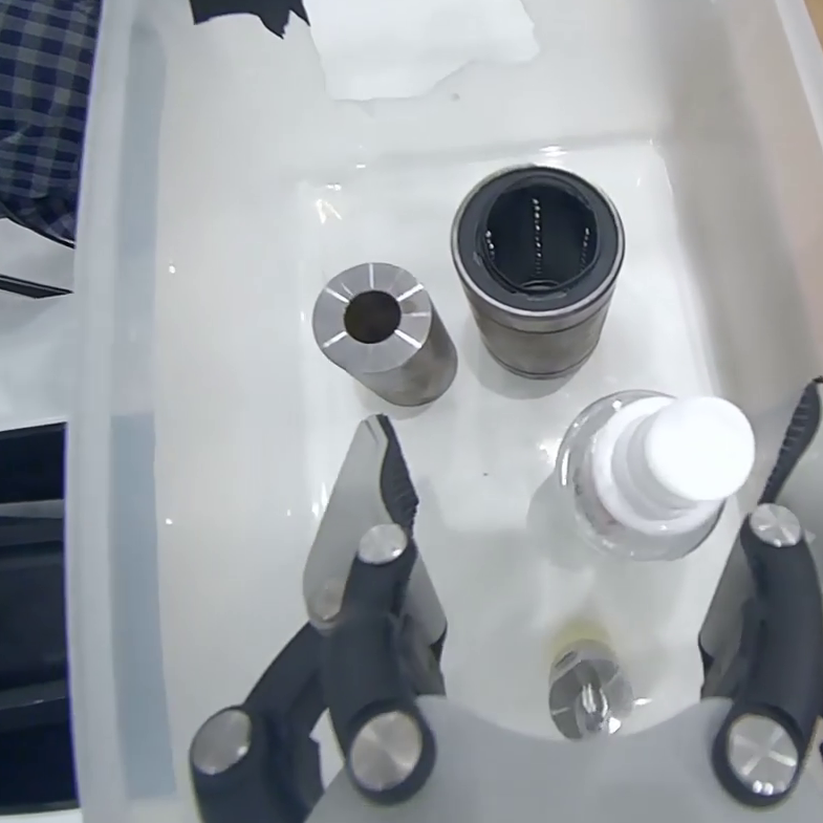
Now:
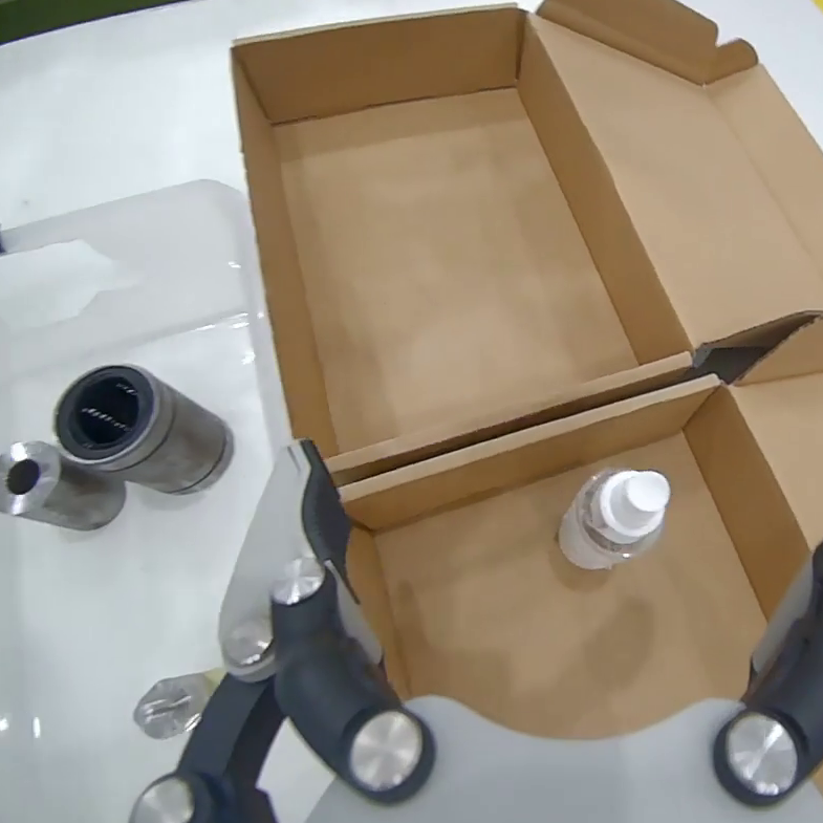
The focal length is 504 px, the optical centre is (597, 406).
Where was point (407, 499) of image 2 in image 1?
out of view
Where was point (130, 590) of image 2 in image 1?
[464, 498]
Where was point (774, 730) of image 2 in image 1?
on the gripper
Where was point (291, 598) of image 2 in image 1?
on the gripper
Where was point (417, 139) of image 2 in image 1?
out of view
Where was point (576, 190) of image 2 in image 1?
out of view
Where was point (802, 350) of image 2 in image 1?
out of view
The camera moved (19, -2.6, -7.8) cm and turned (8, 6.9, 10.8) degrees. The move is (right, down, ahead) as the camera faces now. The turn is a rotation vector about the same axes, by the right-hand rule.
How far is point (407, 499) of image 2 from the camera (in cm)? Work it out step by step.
Match in image 1: out of view, so can't triangulate
Estimated depth ≈ 26.0 cm
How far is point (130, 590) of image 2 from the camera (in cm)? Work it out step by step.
Match in image 1: (464, 498)
Lens distortion: too large to triangulate
Estimated depth ≈ 26.4 cm
